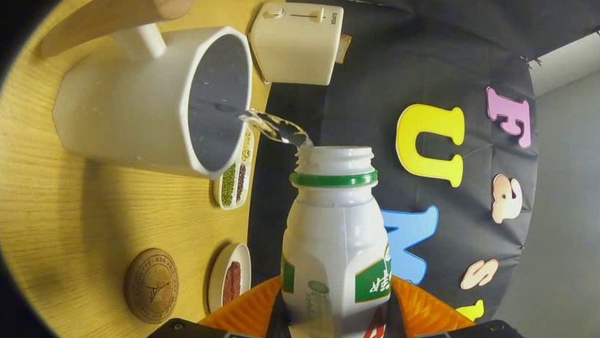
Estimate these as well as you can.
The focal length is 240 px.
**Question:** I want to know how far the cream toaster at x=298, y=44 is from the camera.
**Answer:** approx. 49.4 cm

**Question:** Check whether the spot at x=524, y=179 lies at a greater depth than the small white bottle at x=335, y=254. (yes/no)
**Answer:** yes

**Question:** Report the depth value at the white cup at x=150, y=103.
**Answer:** approx. 7.9 cm

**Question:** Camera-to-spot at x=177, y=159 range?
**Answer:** approx. 9.2 cm

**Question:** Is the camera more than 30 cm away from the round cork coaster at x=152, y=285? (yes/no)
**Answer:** no

